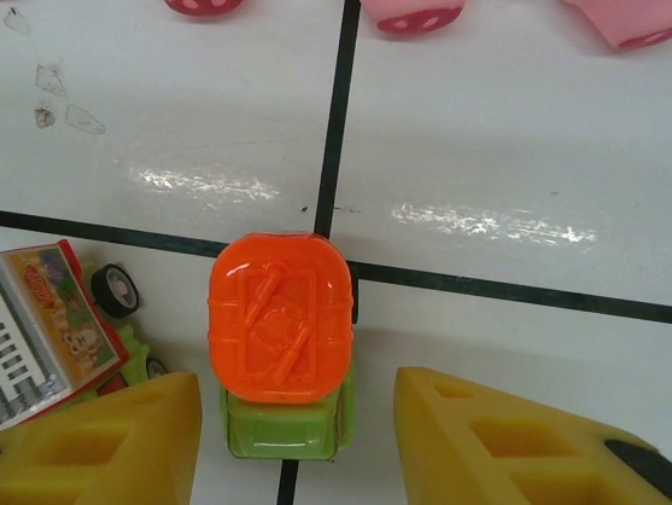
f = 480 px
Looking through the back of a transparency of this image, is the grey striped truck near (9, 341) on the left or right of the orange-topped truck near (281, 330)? Right
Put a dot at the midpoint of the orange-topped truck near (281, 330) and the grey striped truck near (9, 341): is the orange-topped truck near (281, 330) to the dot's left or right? Right
